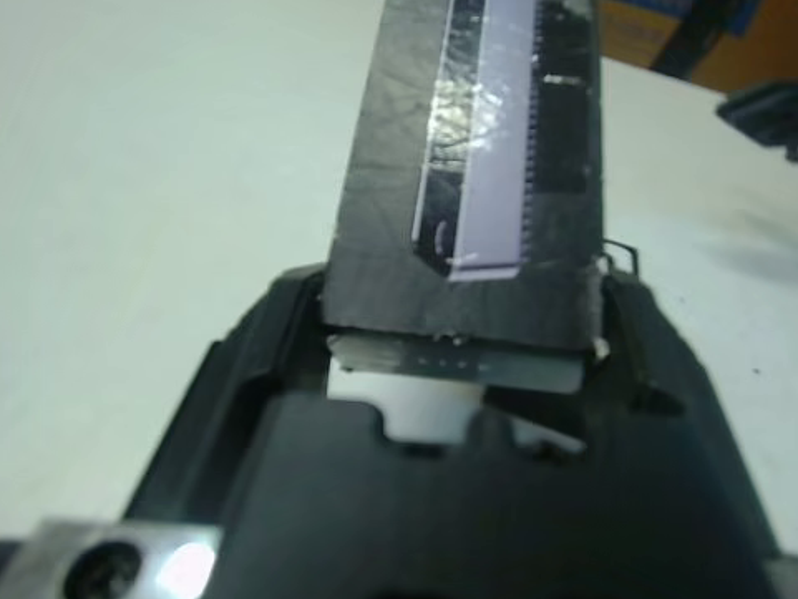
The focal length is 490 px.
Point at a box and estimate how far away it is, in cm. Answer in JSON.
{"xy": [467, 244], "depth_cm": 9.7}
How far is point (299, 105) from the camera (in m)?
0.356
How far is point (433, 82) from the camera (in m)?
0.114
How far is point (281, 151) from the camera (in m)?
0.294
